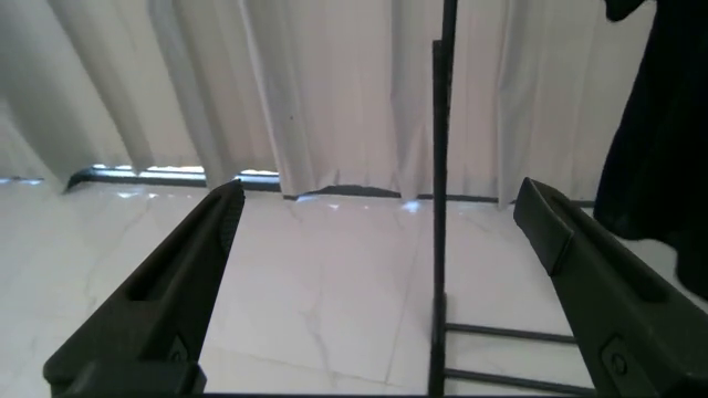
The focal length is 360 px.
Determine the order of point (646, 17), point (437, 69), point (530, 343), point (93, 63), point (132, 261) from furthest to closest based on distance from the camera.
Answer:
point (93, 63)
point (132, 261)
point (646, 17)
point (530, 343)
point (437, 69)

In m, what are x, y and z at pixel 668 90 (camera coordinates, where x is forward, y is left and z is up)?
(0.615, -0.549, 0.191)

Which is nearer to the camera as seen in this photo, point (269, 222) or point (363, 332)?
point (363, 332)

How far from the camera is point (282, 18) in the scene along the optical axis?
1368 mm

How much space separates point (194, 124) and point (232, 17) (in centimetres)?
50.3

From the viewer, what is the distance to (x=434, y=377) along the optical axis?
81.9cm

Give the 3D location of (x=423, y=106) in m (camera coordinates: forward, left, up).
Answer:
(1.422, -0.280, 0.372)

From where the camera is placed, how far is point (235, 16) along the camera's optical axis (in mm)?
1382

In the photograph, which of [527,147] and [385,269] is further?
[527,147]

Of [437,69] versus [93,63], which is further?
[93,63]

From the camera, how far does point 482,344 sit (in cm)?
92.2

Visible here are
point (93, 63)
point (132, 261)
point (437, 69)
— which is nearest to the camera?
point (437, 69)

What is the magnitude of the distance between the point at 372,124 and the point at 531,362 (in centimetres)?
103.8

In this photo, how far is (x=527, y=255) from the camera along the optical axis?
1208 millimetres

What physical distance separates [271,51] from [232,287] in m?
0.923

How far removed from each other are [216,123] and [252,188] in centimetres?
35.7

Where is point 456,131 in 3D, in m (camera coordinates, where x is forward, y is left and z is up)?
(1.457, -0.422, 0.281)

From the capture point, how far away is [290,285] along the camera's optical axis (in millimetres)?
1189

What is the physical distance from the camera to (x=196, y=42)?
1512mm

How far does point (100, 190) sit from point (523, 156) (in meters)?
2.181

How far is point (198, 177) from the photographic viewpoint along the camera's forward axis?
1886 mm

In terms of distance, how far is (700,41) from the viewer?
21.98 inches

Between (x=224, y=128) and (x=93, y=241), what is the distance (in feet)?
2.475
